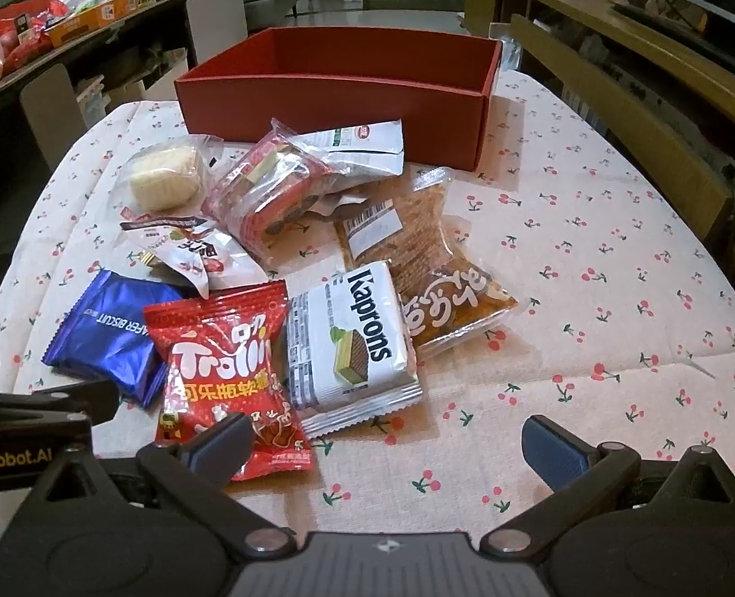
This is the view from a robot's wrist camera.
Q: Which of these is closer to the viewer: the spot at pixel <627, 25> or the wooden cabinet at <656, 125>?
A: the wooden cabinet at <656, 125>
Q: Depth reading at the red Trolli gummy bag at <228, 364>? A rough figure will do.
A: 8 inches
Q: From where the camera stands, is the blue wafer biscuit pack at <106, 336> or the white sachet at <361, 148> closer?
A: the blue wafer biscuit pack
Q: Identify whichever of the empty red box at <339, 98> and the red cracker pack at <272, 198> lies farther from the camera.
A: the empty red box
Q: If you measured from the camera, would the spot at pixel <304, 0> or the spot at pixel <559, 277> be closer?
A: the spot at pixel <559, 277>
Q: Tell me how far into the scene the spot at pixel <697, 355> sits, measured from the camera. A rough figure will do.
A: 8 inches
